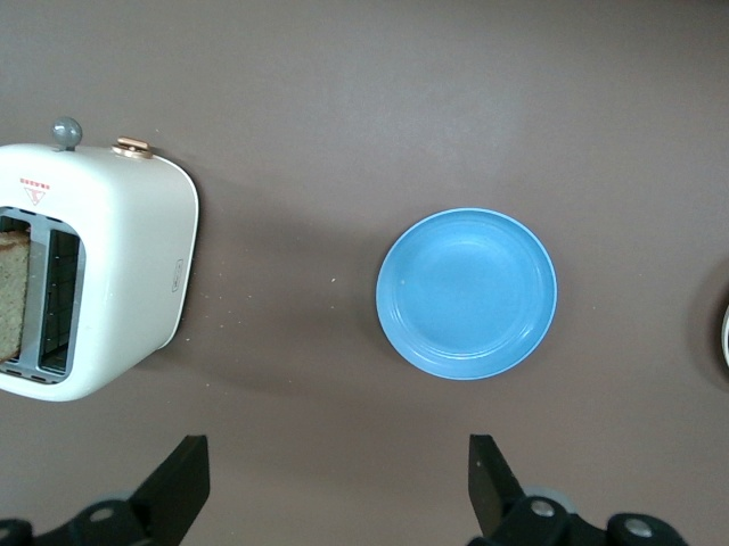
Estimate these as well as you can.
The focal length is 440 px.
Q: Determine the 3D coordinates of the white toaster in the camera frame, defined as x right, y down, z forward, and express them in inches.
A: (-8.5, 0.3, 14.7)
